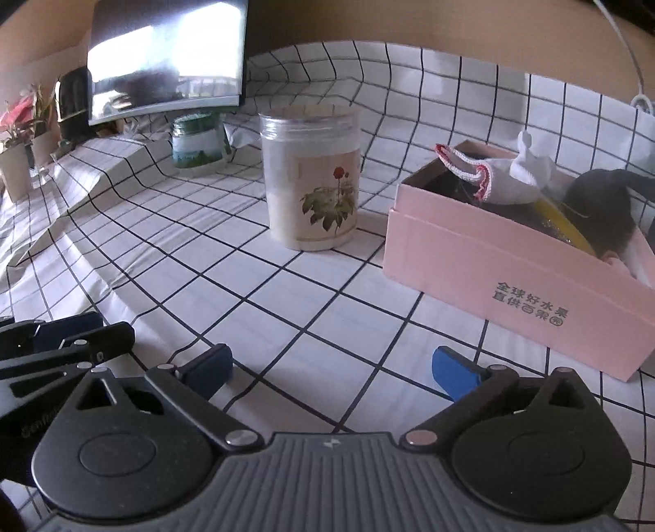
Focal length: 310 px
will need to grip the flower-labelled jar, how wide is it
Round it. Just about 7 cm.
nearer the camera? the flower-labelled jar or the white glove The white glove is closer.
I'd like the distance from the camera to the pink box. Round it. The camera is 15 cm from the pink box.
